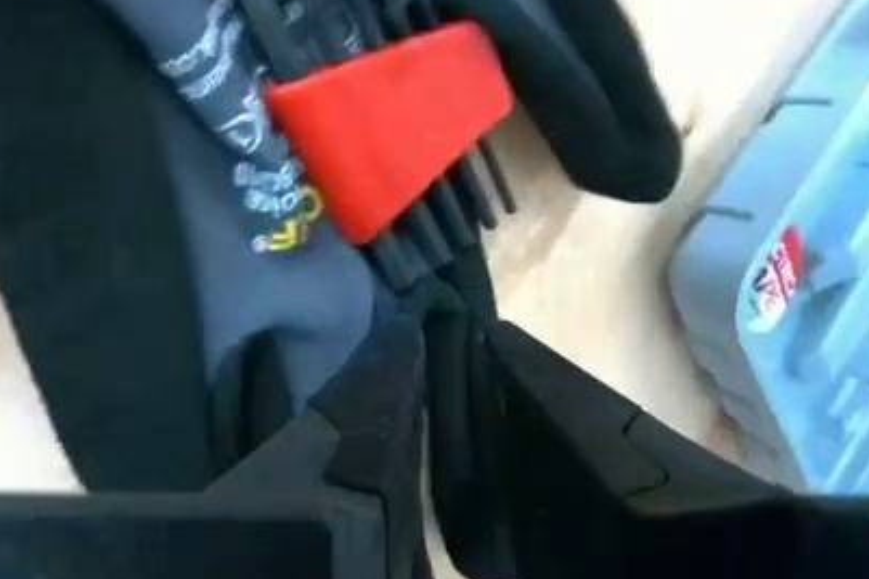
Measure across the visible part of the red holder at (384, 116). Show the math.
Real span ≈ 3.6 cm
Edges: (307, 172), (497, 59)
Span in pixels = √((497 − 307)² + (172 − 59)²) = 221 px
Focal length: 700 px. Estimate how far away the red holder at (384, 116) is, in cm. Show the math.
Distance from the camera = focal length × real span ÷ span in pixels = 700 × 3.6 ÷ 221 = 11.4 cm
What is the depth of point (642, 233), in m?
0.172
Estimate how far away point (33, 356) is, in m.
0.093
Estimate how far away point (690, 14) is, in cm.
16.4
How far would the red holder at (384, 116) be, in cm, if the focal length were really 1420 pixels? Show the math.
Distance from the camera = focal length × real span ÷ span in pixels = 1420 × 3.6 ÷ 221 = 23.1 cm
